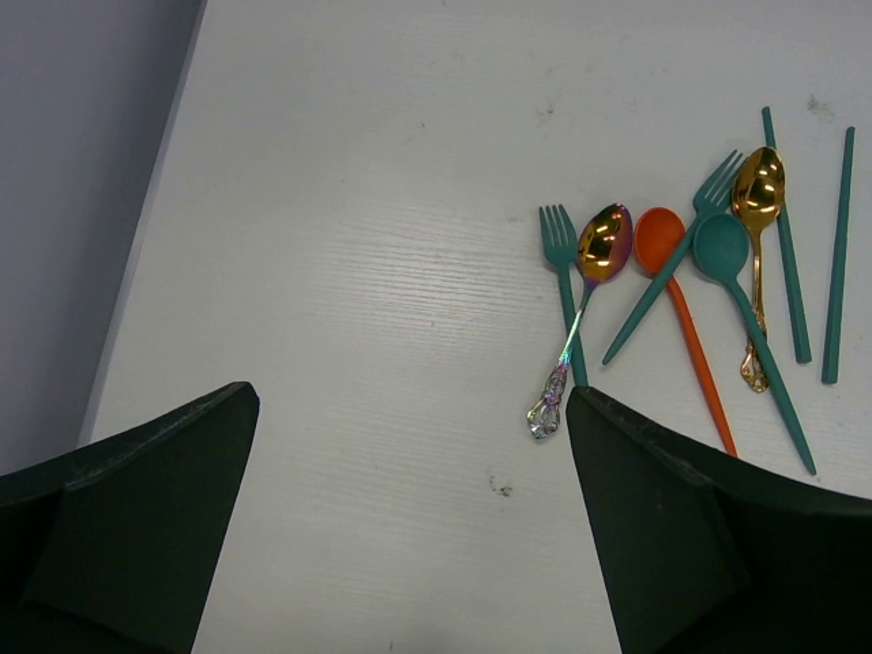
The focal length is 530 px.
To retreat from the gold spoon at (758, 191), should a gripper at the image's centre head left or right in the picture? Answer in JSON.

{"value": "left"}

Which side of the frame should the arm head for if it wants to touch the orange spoon at (658, 228): right or left? Answer in JSON.

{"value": "right"}

